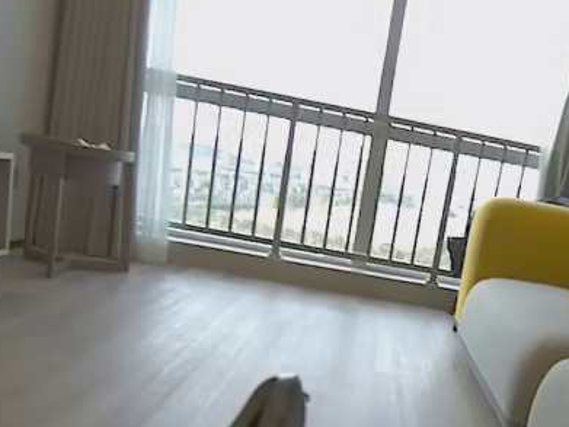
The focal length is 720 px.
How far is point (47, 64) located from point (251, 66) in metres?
0.878

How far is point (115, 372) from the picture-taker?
202.4 centimetres

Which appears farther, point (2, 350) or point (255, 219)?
point (255, 219)

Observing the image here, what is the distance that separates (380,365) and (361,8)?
1955 millimetres

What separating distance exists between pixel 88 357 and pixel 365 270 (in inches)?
64.37

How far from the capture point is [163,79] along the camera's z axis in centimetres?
348.4

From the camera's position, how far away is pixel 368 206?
11.860 feet

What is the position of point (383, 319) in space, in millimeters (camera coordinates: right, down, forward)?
(411, 446, 2997)

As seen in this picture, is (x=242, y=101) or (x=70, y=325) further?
(x=242, y=101)

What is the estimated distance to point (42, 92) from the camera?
338.1 cm

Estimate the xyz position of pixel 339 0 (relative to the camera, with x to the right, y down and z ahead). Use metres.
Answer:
(0.278, -1.025, 3.608)

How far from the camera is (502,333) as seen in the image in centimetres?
187.7

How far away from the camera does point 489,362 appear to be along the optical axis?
6.337ft

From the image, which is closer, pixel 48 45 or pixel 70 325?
pixel 70 325

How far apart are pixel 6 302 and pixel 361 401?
128.0 cm

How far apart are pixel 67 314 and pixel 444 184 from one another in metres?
1.860

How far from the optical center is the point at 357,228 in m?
3.619

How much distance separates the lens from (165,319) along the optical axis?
2590mm

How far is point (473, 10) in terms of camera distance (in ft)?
11.566

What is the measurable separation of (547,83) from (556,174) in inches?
19.18

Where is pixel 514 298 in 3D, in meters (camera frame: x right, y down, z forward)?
(0.678, 0.249, 2.058)
